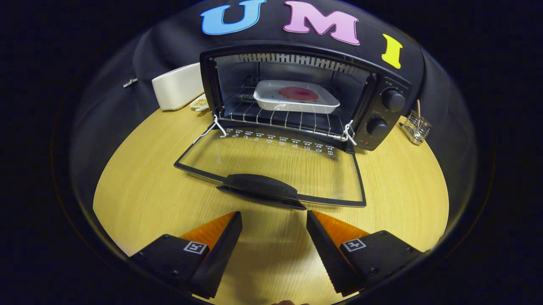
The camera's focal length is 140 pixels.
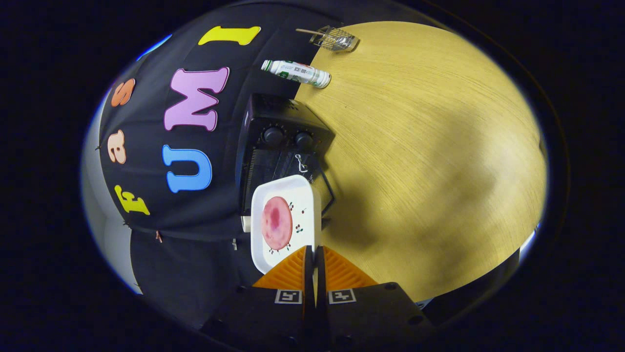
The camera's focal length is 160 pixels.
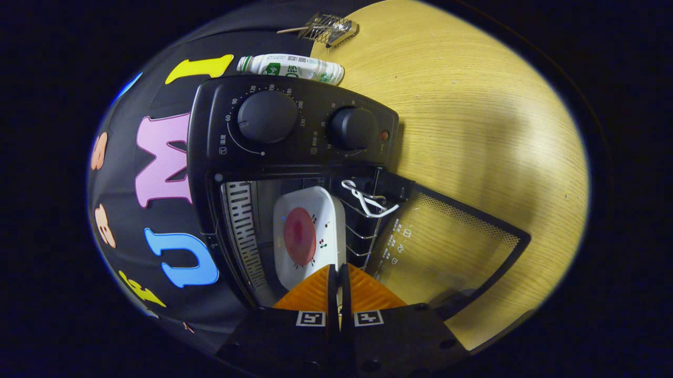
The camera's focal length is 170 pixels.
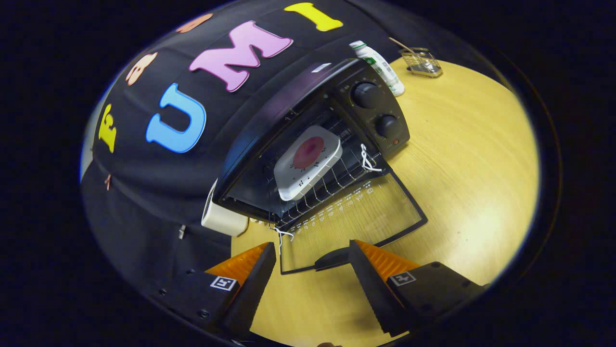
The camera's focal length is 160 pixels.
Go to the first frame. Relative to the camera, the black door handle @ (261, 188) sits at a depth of 0.161 m.
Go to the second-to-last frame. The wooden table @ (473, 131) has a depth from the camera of 0.110 m.
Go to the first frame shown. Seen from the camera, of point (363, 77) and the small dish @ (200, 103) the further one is the small dish @ (200, 103).
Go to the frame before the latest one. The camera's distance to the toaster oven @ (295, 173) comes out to 0.114 m.
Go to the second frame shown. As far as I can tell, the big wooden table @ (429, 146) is 0.182 m from the camera.
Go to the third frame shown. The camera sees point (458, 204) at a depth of 0.135 m.
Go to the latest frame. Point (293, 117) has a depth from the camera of 0.163 m.
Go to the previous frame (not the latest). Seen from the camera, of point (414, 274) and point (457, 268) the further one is point (414, 274).
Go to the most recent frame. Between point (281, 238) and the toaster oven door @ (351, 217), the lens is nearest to the toaster oven door @ (351, 217).
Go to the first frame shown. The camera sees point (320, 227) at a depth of 0.104 m.
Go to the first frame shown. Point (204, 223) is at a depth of 0.161 m.
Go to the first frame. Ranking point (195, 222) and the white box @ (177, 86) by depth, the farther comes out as the white box @ (177, 86).
